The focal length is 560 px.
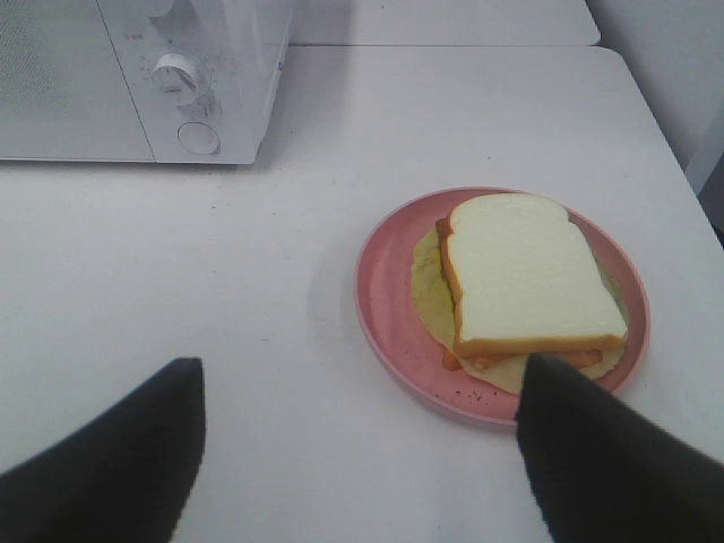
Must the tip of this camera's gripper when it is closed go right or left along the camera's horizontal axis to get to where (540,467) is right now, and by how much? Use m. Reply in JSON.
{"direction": "right", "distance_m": 0.034}

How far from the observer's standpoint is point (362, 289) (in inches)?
16.77

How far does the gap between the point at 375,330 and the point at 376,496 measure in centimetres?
11.4

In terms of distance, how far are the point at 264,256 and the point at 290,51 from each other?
328 millimetres

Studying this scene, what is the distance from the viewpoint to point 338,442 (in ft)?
1.196

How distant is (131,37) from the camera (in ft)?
1.427

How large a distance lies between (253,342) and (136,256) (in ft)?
0.455

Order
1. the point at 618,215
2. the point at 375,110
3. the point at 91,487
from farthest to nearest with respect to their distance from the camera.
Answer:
the point at 375,110
the point at 618,215
the point at 91,487

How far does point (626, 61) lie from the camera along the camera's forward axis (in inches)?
27.06

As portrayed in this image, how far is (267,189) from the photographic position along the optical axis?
20.75 inches

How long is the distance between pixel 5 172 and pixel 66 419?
0.288m

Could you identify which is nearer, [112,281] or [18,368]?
[18,368]

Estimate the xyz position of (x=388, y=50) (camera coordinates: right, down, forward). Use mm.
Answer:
(32, -242, 688)

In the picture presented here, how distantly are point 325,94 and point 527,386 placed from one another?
1.822 feet

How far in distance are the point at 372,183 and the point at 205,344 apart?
0.700 ft

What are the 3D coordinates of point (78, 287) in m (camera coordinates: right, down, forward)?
(-0.225, 0.030, 0.453)

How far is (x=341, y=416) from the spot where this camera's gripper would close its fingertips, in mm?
268

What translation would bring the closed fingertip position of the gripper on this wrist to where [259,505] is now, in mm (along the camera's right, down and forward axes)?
(-62, 122, 221)

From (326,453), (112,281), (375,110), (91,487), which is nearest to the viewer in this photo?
(91,487)

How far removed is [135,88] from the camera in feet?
1.539

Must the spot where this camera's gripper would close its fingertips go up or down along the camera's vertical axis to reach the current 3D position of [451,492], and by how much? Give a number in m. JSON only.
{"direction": "down", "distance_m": 0.115}

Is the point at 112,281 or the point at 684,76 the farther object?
the point at 684,76

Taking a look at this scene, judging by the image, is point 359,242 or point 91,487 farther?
point 359,242

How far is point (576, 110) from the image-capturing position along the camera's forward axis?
603 millimetres

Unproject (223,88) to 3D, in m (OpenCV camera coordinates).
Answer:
(-0.114, -0.132, 0.466)

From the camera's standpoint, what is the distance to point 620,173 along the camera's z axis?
0.535 m

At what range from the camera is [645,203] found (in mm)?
508
